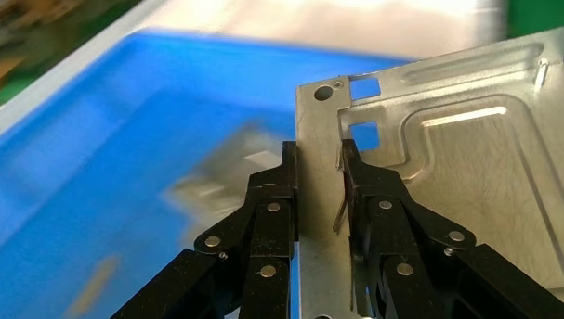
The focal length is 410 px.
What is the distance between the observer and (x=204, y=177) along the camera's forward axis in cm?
34.9

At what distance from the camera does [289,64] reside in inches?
14.90

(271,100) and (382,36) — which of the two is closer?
(271,100)

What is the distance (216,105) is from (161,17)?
34.7 cm

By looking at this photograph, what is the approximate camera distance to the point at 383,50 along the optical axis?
0.496m

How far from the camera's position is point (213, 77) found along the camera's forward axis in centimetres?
42.6

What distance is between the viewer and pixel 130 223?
0.347 metres

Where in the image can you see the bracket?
[473, 187]

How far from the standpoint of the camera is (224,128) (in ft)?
1.322

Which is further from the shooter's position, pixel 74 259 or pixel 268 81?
pixel 268 81

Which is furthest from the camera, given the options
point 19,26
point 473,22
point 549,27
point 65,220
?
point 19,26

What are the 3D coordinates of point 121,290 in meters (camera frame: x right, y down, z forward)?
(-0.119, 0.098, 0.306)

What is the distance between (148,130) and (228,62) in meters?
0.110

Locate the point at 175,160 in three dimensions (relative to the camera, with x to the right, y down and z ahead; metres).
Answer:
(-0.101, 0.001, 0.385)

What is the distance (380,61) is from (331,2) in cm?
28.4

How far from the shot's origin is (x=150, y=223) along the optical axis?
0.343 meters

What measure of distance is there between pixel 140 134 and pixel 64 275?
154 millimetres

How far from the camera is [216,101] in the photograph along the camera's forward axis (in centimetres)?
43.8
